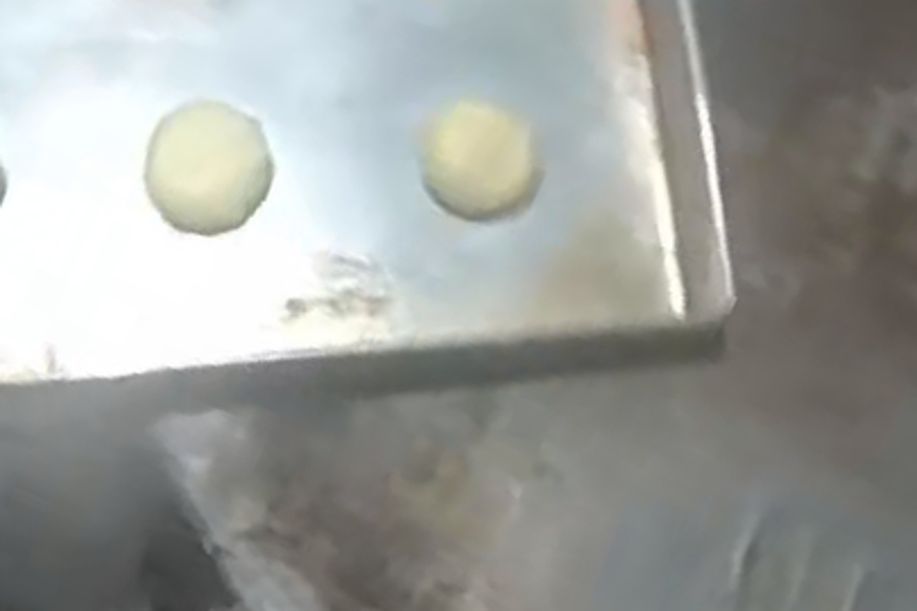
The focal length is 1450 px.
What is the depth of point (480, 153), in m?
0.68
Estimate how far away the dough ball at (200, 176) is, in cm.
70.3
